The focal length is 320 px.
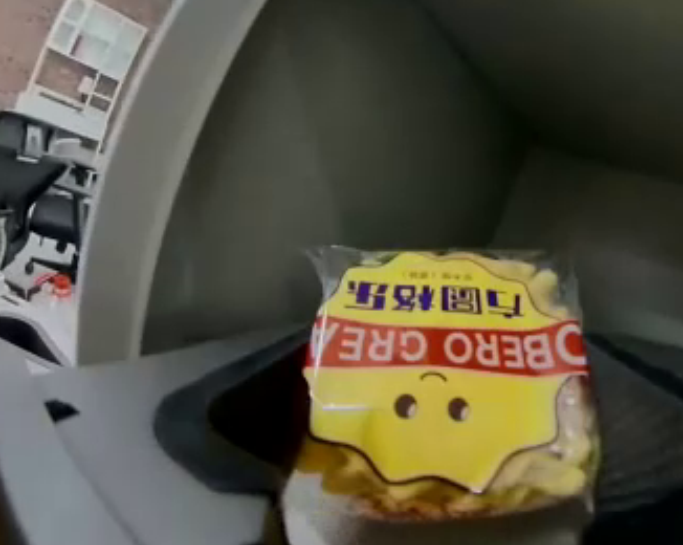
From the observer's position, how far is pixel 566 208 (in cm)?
32.1

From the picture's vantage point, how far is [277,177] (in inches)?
6.67

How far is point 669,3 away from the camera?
0.042m

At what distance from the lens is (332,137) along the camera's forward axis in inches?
6.86

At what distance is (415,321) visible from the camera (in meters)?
0.082

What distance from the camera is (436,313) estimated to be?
0.269 ft

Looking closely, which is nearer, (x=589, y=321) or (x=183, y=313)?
(x=183, y=313)

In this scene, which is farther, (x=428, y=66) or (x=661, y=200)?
(x=661, y=200)

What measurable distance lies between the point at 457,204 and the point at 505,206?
13.2 centimetres

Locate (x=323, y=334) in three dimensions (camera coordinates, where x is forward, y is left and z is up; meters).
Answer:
(0.089, 0.005, -0.016)

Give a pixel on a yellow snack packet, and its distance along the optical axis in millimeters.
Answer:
[447, 380], 74 millimeters

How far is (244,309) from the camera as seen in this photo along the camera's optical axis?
199 millimetres

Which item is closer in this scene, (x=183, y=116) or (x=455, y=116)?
(x=183, y=116)

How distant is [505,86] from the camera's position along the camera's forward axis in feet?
0.707

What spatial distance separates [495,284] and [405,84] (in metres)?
0.164

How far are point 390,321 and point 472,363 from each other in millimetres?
23

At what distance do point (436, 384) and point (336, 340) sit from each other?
2.8 centimetres

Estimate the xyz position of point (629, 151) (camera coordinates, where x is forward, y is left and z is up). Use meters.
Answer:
(0.207, -0.276, 0.103)
